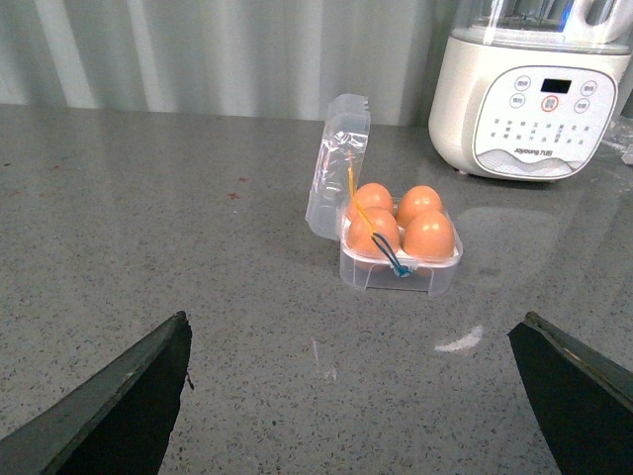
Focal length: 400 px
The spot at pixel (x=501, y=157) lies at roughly 48.6 cm from the camera.
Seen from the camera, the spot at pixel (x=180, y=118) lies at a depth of 72.1 cm.
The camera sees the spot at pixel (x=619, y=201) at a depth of 50.6 cm.
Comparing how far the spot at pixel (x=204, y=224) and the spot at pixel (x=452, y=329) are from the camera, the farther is the spot at pixel (x=204, y=224).
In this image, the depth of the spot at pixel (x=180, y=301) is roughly 30.2 cm.
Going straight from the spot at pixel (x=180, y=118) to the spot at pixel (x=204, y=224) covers 40.4 cm.
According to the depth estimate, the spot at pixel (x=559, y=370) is 8.3 cm from the camera.
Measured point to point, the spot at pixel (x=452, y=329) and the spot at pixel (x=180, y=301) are 20.6 cm apart.
